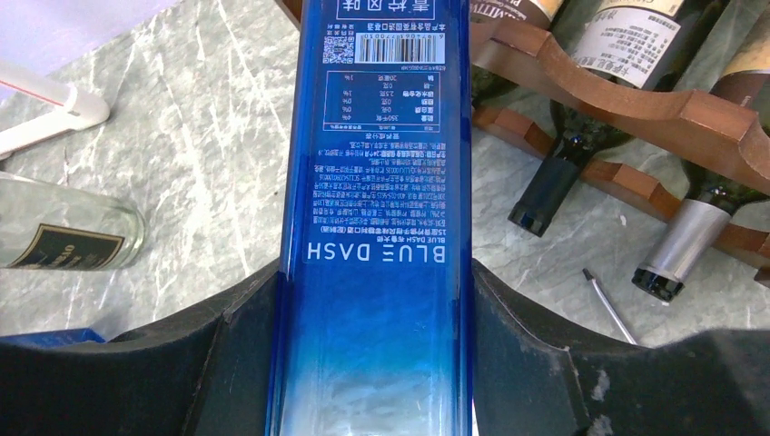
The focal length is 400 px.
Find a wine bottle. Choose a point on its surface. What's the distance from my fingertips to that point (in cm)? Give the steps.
Where the fingertips would meet: at (376, 265), depth ≈ 14.9 cm
Wine bottle: at (377, 182), depth ≈ 12.4 cm
Forward = object depth − fingertip depth = 12.4 − 14.9 = -2.5 cm
Right of the fingertips ≈ 0.1 cm
Down from the fingertips ≈ -2.9 cm
Straight-line distance = √(forward² + right² + down²) = √((-2.5)² + 0.1² + (-2.9)²) = 3.8 cm
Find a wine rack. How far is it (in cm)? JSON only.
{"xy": [636, 95], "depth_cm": 19.6}
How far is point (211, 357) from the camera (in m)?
0.08
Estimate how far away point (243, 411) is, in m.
0.10
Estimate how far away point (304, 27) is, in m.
0.14
